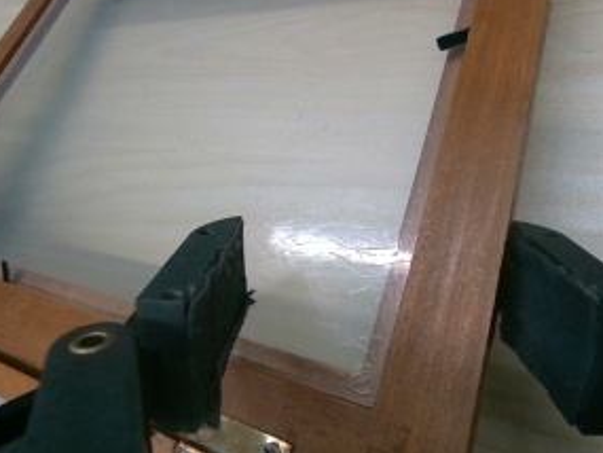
What's the range from the camera to point <174, 100> in centimetres?
About 22.1 cm

What's the range from the camera to point <115, 136> in centimetres?
About 23.2 cm

What's the range from the camera to point <263, 305> in centimetres?
About 16.0 cm

What's the range from the camera to point <295, 111> in centimetres?
About 18.4 cm

